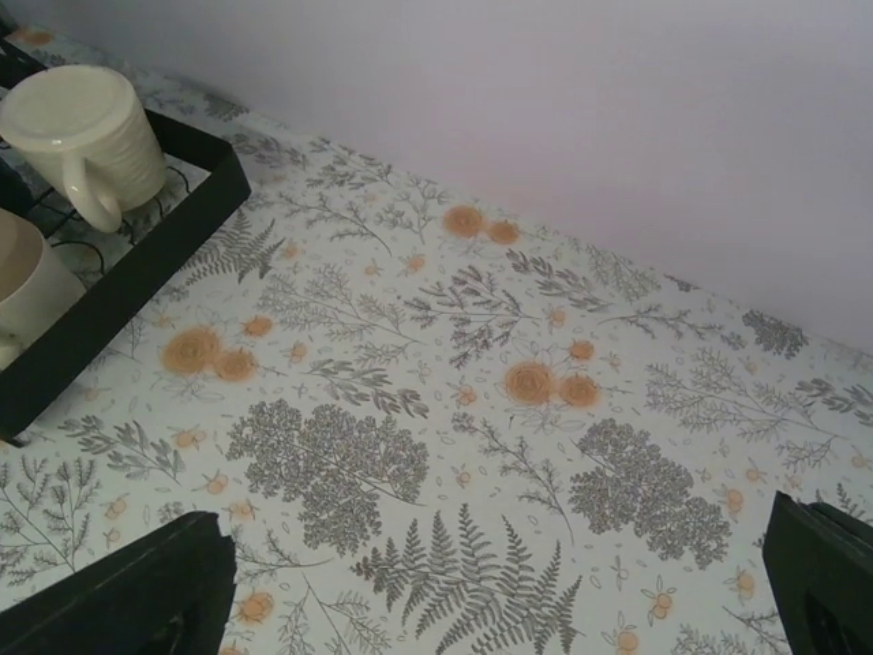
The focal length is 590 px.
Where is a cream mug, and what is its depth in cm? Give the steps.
Location: (70, 115)
Opposite edges: (46, 179), (134, 92)
Span in the image = √((134 − 46)² + (179 − 92)²) = 124 px
Actual span ≈ 9.9 cm
Depth = focal length × actual span ÷ span in the image = 590 × 9.9 ÷ 124 = 47.1 cm
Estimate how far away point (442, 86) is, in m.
0.490
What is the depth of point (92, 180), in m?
0.466
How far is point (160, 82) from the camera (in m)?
0.651
